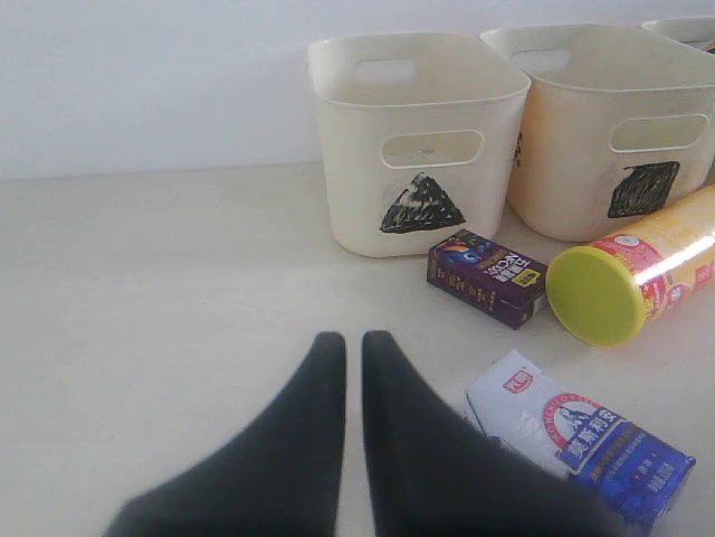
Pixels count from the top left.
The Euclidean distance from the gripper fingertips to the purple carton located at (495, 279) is 29.7cm.
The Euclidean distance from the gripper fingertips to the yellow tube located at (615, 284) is 27.0cm.
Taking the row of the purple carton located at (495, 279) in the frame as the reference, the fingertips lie below it.
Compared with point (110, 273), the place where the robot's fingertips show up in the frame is lower.
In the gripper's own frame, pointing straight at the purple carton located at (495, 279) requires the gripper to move down.
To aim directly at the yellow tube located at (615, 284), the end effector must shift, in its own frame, down.
